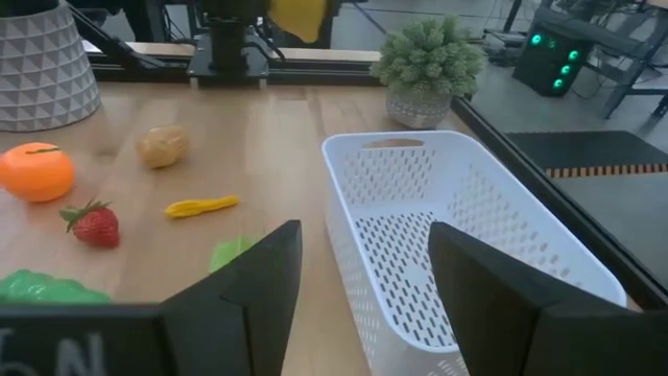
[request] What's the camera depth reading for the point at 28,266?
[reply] 26.5 cm
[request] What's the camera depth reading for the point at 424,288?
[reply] 28.7 cm
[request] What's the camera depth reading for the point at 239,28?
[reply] 51.3 cm
